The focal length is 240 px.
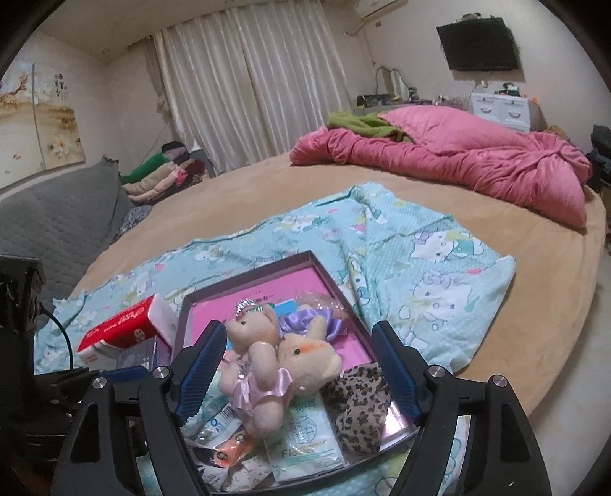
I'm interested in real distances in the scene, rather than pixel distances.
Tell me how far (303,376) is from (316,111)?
317.9 centimetres

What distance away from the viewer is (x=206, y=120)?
2239 mm

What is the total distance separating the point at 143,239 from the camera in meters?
0.842

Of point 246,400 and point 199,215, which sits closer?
point 246,400

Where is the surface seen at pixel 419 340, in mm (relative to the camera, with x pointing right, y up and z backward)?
(127, -86, -222)

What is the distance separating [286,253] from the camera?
17.88 inches

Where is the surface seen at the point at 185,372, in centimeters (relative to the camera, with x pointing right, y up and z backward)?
(-4.4, -4.2, -7.4)

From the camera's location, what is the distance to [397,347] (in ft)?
0.302

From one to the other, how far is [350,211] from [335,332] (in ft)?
1.265

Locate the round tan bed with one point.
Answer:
(535, 305)

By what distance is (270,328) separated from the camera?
17.7 centimetres

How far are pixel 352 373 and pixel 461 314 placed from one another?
137 millimetres

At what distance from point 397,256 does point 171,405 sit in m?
0.352

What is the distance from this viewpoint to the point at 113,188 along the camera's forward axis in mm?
1293

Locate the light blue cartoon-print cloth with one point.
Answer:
[420,244]

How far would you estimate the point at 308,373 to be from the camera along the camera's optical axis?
0.522 feet

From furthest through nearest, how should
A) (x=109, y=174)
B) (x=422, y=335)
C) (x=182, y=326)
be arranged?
(x=109, y=174) > (x=182, y=326) > (x=422, y=335)

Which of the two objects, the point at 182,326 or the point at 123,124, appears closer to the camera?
the point at 182,326

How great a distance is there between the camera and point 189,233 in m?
0.720

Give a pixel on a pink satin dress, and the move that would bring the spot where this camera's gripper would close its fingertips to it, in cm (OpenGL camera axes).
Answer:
[242,393], offset (-4.2, -5.6, -1.4)
